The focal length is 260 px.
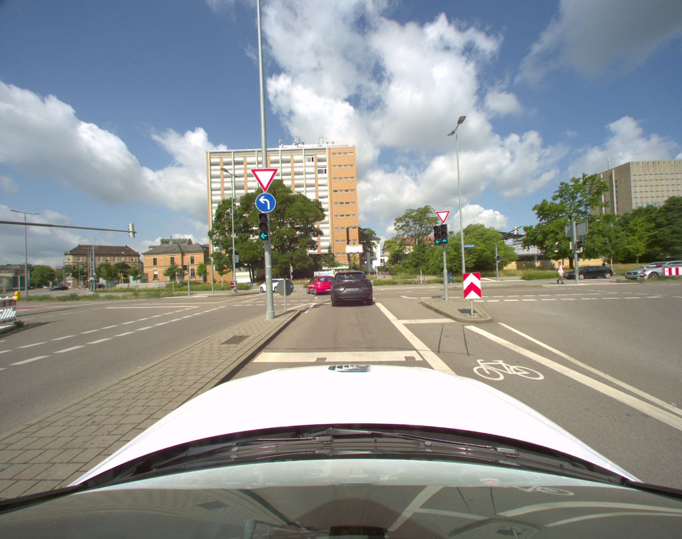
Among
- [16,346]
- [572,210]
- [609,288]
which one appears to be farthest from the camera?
[572,210]

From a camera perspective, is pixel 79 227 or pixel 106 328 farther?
pixel 79 227

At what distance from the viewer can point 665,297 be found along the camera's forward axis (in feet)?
31.0

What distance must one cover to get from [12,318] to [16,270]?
208 ft

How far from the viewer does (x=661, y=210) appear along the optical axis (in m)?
42.8

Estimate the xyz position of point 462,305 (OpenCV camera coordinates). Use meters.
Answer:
(4.20, 1.34, 9.18)

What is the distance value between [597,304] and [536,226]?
40396 mm

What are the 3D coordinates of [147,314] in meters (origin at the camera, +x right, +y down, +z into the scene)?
(-9.05, 2.09, 11.67)

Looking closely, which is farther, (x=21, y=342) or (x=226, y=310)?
(x=226, y=310)

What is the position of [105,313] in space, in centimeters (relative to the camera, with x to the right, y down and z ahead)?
(-1237, 232, 1311)

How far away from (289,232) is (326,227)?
28.3 meters

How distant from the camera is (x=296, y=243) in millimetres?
48612

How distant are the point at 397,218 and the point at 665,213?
44.6m

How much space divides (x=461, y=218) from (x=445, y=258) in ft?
69.9

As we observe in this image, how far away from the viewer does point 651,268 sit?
798 inches

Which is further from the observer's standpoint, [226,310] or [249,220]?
[249,220]

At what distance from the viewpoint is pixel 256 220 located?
43778 millimetres

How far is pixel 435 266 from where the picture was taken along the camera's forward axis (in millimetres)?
49523

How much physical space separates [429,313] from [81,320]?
14.7 meters

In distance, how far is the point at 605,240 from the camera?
34.2 m

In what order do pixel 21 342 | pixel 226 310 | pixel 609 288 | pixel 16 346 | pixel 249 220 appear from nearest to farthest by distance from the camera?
pixel 16 346, pixel 21 342, pixel 226 310, pixel 609 288, pixel 249 220

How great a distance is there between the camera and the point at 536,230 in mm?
41372

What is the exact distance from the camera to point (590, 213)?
39.3 meters
